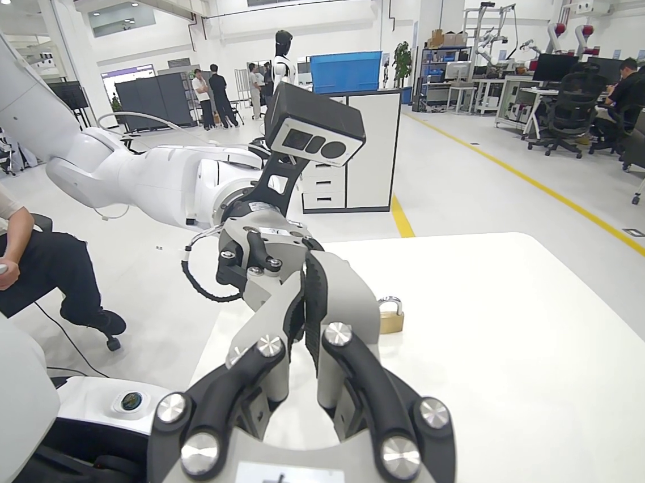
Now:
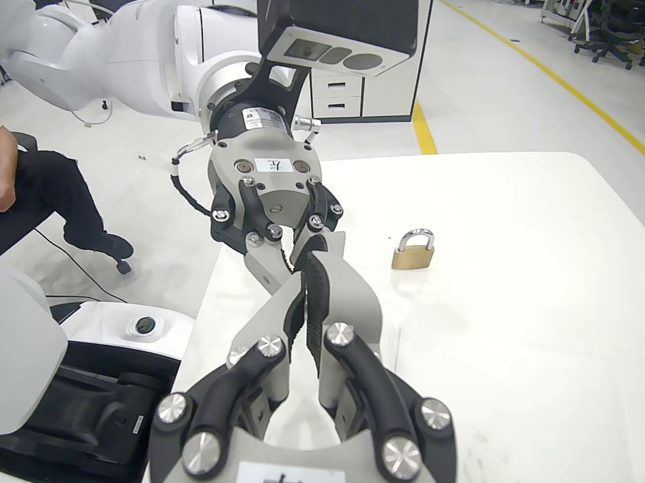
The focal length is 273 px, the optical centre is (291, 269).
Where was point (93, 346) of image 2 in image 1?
[75, 423]
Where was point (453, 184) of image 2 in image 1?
[418, 261]
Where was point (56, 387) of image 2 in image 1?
[32, 465]
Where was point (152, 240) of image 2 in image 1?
[145, 318]
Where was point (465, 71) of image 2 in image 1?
[433, 170]
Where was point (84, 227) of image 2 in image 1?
[81, 302]
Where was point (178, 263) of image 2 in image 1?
[170, 340]
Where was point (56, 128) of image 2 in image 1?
[68, 212]
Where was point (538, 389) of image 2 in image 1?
[509, 437]
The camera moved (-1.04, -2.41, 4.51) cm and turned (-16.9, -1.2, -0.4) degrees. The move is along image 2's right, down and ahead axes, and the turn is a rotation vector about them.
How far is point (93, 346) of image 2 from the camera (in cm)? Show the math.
Same point in image 1: (75, 423)
Lens distortion: too large to triangulate
Depth: about 76.4 cm
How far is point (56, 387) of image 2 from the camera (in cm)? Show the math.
Same point in image 1: (32, 465)
Lens distortion: too large to triangulate
Depth: about 64.6 cm
